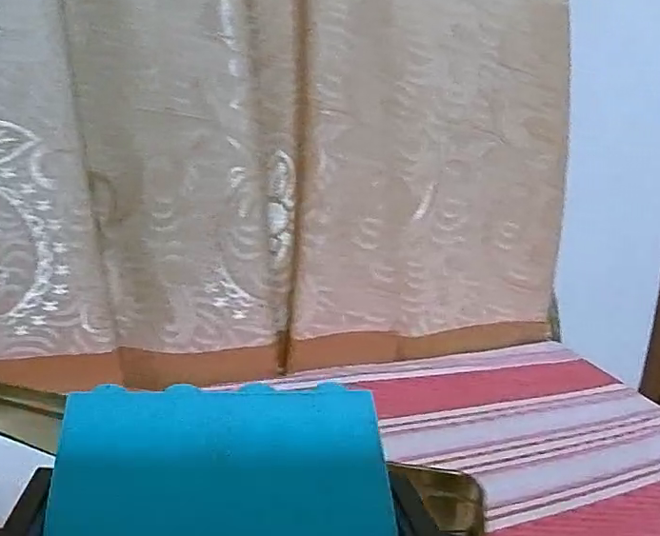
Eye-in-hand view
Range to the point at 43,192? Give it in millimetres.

329 millimetres.

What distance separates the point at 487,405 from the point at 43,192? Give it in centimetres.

33.3 centimetres.

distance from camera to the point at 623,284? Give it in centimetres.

63.6 centimetres.

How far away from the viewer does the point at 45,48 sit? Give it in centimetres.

30.4 centimetres.

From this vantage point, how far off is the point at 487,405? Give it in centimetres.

40.5 centimetres.

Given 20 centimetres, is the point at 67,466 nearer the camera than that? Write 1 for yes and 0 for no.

1

